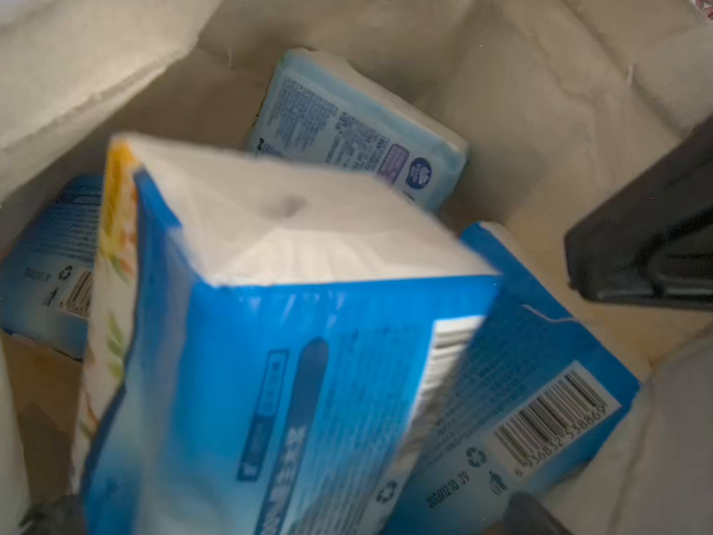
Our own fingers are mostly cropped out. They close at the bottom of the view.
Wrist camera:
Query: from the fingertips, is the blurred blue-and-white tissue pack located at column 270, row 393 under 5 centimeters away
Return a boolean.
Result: True
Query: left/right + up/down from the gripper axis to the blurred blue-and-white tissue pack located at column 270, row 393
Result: 0.5 centimeters left, then 2.2 centimeters up
